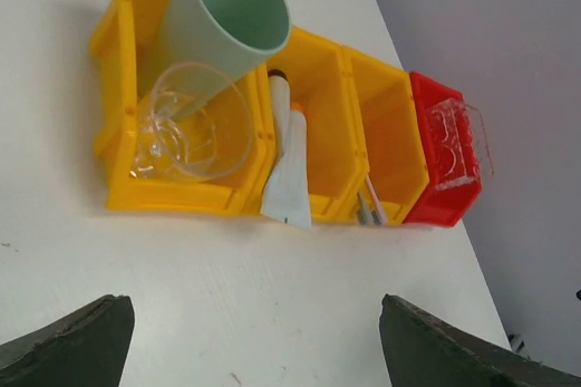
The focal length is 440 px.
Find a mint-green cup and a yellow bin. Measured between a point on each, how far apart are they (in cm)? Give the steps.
Mint-green cup: pixel (209, 23), depth ≈ 28.5 cm
Yellow bin: pixel (126, 29), depth ≈ 30.6 cm
Offset in the image plane ≈ 6.1 cm
Depth offset = 30.6 - 28.5 = 2.1 cm
Total distance = √(offset in the image plane² + depth offset²) = √(6.1² + 2.1²) = 6.5 cm
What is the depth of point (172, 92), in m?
0.346
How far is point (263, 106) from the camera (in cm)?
37.0
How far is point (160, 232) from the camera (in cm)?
37.8
